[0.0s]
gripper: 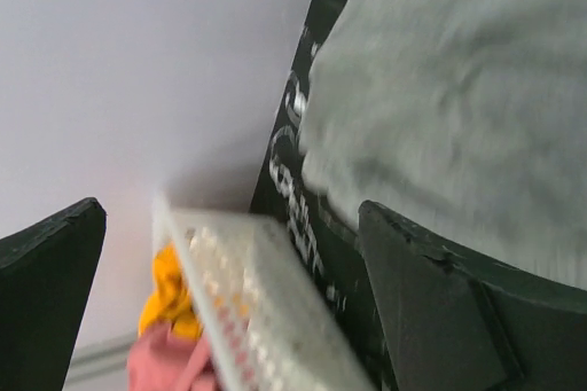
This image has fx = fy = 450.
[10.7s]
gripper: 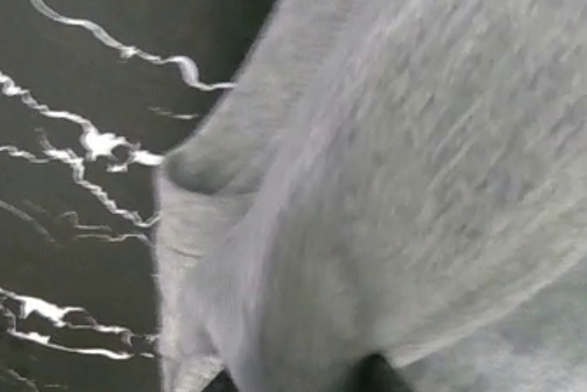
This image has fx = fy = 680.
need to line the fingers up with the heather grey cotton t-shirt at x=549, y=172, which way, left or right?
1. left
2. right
2. right
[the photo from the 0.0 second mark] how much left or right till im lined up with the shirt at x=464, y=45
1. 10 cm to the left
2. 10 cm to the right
2. 10 cm to the right
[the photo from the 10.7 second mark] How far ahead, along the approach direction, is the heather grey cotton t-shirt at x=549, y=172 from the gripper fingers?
1 cm
